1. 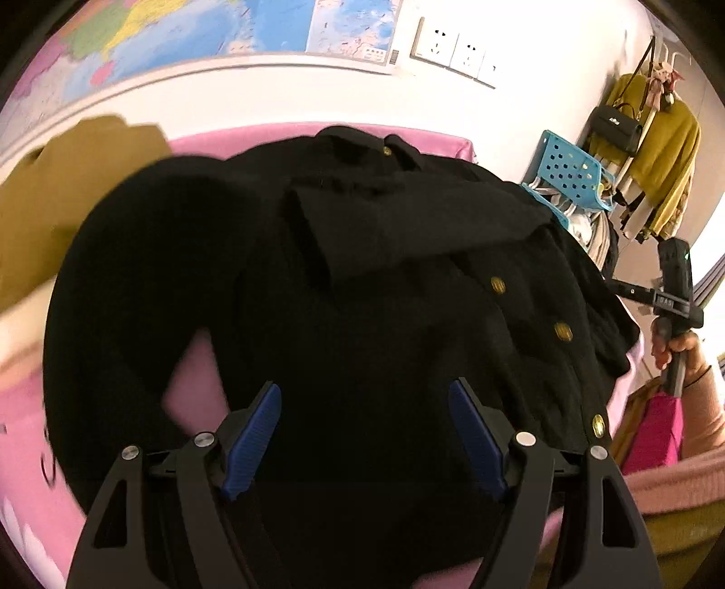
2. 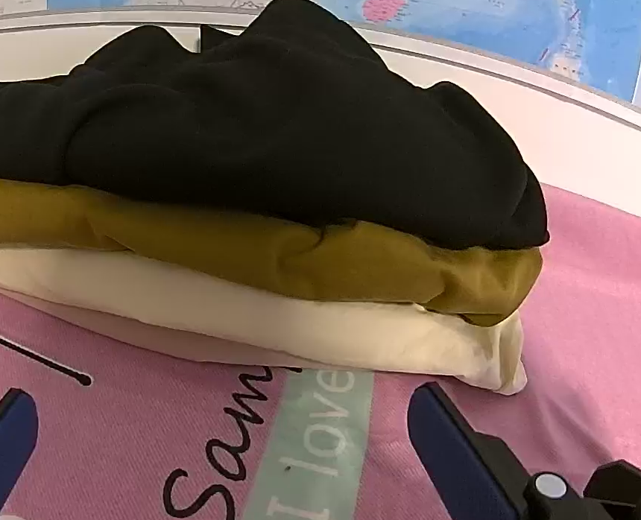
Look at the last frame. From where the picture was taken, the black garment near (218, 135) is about 19.8 cm away.
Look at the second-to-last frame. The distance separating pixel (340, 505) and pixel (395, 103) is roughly 53.1 cm.
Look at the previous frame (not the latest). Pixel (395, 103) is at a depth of 38.3 cm.
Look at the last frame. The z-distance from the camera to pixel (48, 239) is 20.2 cm.
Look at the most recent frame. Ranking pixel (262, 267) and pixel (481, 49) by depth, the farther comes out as pixel (481, 49).
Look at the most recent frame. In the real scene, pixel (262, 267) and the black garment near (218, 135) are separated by 6.3 cm, point to point.
